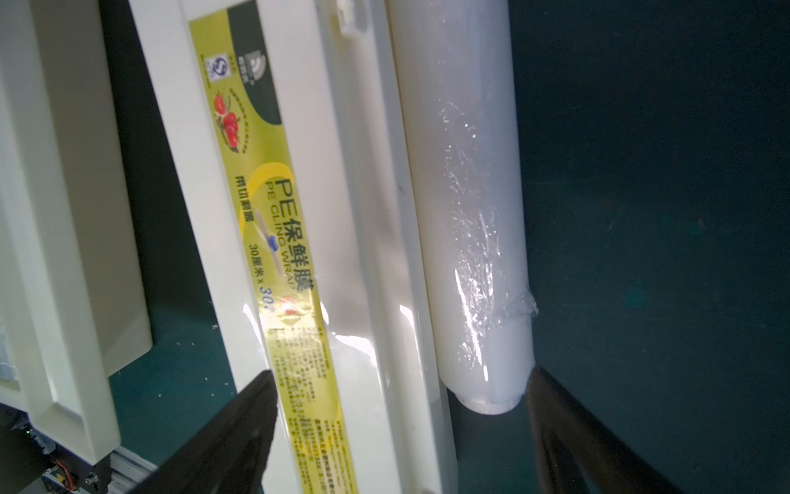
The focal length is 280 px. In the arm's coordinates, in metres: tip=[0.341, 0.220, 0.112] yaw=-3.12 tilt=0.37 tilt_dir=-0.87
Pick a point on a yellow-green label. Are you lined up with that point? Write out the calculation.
Yellow-green label: pixel (226, 33)
Going straight down, the gripper lands at: (410, 351)
Error right in the picture: about -0.067 m
Error up in the picture: about 0.116 m
Picture right, in the arm's axes = (cos(yaw), sin(yaw)) = (cos(-3.12), sin(-3.12)) = (-1.000, -0.022)
Picture up, in the arm's axes = (-sin(yaw), cos(yaw)) = (0.022, -1.000)
Move = error right * picture right + error up * picture up = -0.067 * (-1.000, -0.022) + 0.116 * (0.022, -1.000) = (0.070, -0.115) m
New position = tip + move = (0.341, 0.220) + (0.070, -0.115) = (0.411, 0.105) m
Distance to move = sqrt(0.070^2 + (-0.115)^2) = 0.135 m
Lined up (within 0.02 m)? 0.135 >= 0.02, so no
